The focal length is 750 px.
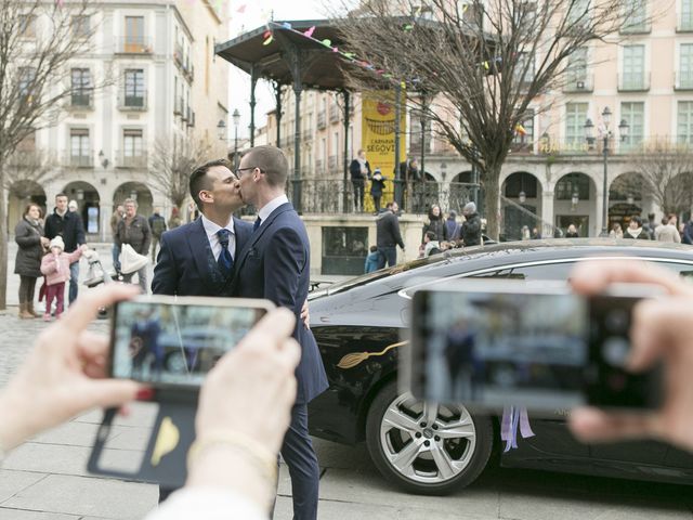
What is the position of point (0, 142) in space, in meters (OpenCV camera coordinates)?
(-5.55, -1.89, 12.06)

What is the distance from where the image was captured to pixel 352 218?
19094 mm

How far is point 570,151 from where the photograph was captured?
154ft

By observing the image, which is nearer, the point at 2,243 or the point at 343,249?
the point at 2,243

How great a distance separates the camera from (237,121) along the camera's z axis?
1050 inches

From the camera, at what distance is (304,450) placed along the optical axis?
10.8ft

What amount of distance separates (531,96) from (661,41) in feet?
138

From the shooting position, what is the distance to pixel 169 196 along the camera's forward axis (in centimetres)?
4512

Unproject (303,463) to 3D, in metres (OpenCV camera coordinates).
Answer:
(-0.19, 0.89, 3.28)

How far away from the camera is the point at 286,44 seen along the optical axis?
16.8 metres

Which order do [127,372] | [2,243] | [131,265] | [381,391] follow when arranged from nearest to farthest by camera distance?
[127,372] → [381,391] → [131,265] → [2,243]

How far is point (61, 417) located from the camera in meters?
1.08

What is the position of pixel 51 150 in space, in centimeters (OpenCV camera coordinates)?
(-1938, -722, 4938)

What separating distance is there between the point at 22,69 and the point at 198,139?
4170 centimetres

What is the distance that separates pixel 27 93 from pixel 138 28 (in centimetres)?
4209

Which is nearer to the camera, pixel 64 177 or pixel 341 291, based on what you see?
pixel 341 291

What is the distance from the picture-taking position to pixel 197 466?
3.01ft

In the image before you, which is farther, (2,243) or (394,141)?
(394,141)

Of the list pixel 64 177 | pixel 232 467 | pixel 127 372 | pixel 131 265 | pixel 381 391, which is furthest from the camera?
pixel 64 177

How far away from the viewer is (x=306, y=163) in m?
61.2

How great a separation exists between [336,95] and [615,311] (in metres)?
21.5

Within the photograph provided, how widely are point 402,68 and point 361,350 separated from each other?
755 cm

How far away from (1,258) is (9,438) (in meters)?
12.2
